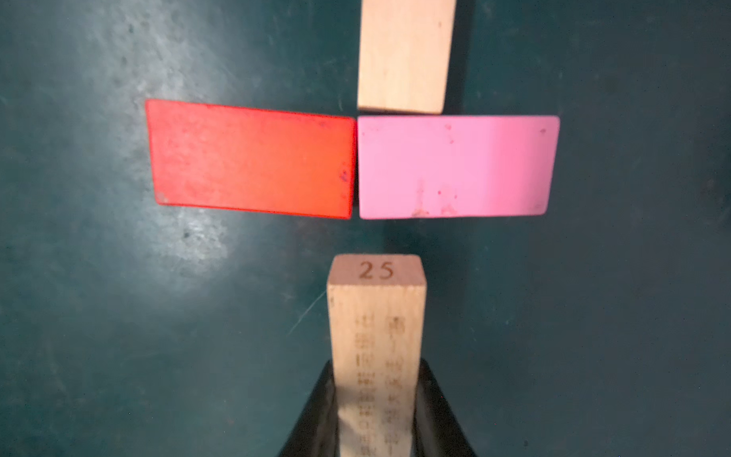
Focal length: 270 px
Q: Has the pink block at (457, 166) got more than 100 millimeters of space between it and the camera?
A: no
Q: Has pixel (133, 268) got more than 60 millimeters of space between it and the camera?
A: yes
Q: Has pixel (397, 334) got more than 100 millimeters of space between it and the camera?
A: no
